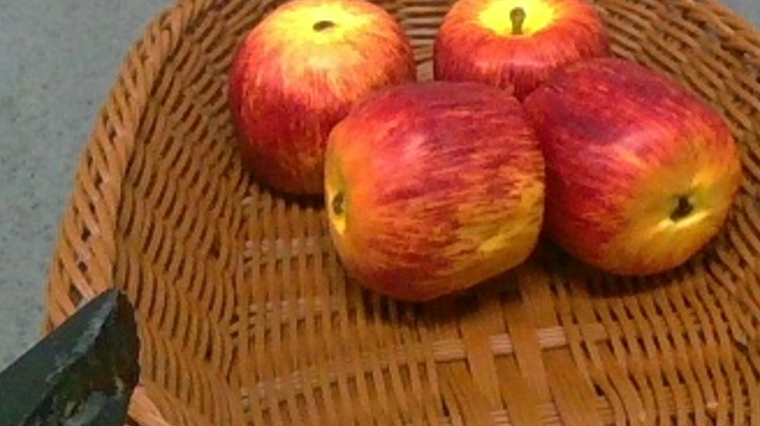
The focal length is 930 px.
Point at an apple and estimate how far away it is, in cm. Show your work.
Pixel: (436, 188)
Edge pixels: (325, 192), (543, 192)
Size in pixels = 543 - 325 = 218 px
True size ≈ 6.6 cm
Distance from the camera = focal length · true size / size in pixels = 930 · 6.6 / 218 = 28.2 cm
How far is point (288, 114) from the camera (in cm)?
31.7
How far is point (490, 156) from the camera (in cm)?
27.2
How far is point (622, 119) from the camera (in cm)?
28.3
